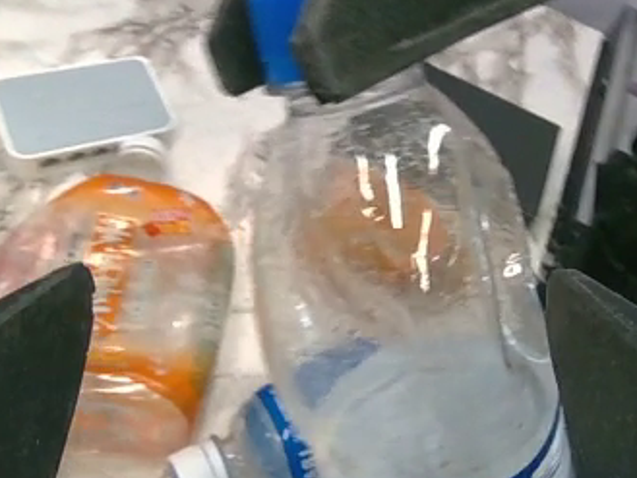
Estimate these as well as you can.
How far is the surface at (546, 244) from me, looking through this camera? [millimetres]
roughly 541 millimetres
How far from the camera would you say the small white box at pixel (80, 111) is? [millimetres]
roughly 480 millimetres
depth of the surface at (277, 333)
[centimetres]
roughly 14.4 centimetres
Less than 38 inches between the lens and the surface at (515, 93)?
yes
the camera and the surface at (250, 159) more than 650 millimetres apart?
no
